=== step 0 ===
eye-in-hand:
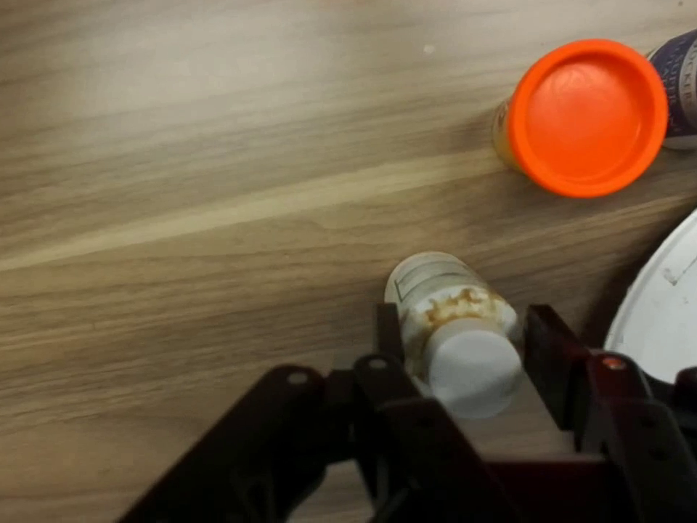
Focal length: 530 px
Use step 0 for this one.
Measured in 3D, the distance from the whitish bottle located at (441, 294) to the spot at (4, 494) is 0.239 metres.
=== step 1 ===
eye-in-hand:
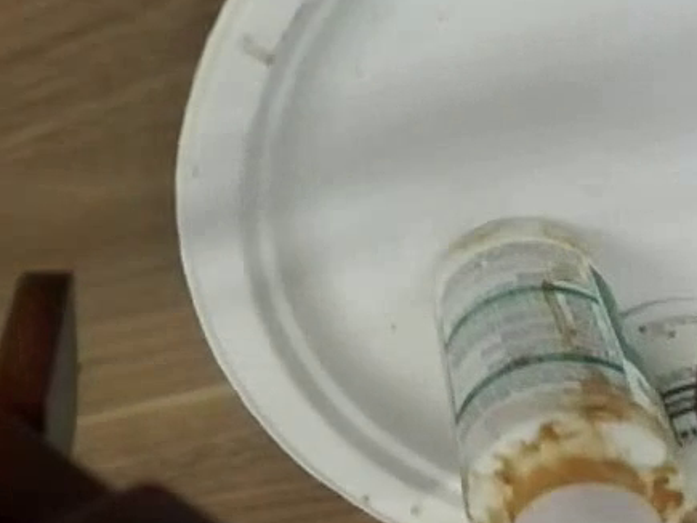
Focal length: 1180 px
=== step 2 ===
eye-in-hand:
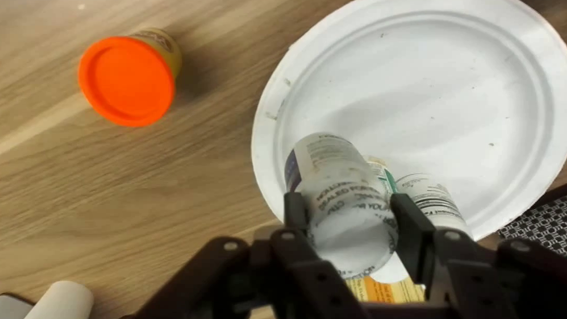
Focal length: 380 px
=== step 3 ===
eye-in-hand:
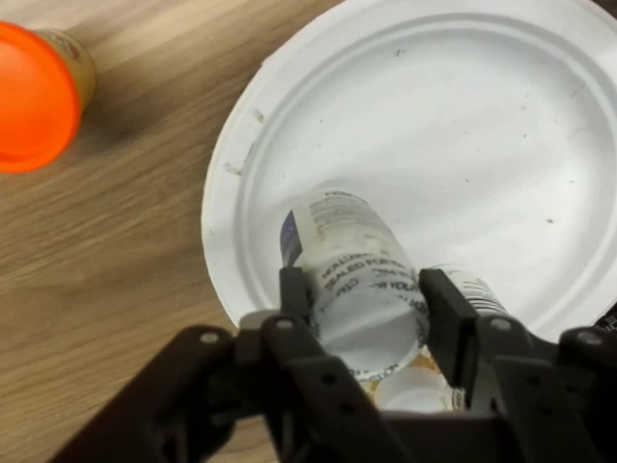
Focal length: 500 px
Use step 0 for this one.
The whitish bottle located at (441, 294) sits 0.163 metres from the camera.
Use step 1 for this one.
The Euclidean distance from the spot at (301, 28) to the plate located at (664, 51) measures 0.082 metres.
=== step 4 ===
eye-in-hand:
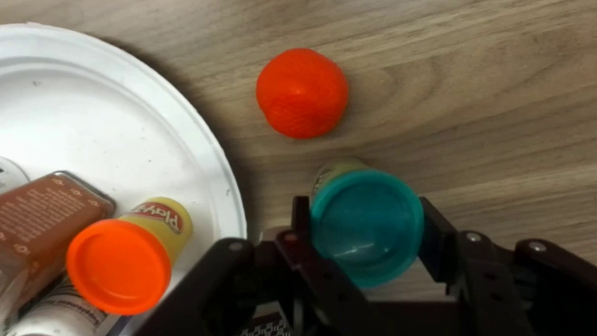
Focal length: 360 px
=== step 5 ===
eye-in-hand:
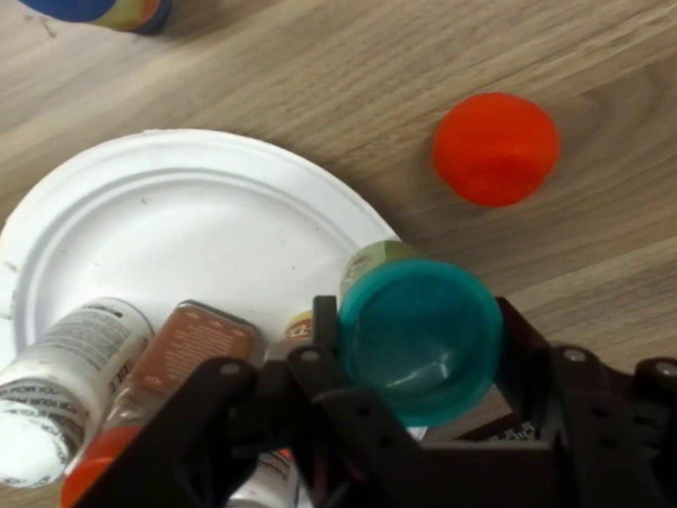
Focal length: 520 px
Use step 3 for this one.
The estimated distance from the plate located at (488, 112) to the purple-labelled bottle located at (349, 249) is 0.118 metres.
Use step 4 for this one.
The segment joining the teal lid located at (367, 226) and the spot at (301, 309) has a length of 0.062 metres.
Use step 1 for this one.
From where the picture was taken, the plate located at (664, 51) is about 0.271 metres away.
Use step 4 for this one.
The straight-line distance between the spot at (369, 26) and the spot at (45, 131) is 0.199 metres.
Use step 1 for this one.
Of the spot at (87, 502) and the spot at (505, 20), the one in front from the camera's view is the spot at (87, 502).
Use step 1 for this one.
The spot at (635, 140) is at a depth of 0.283 metres.
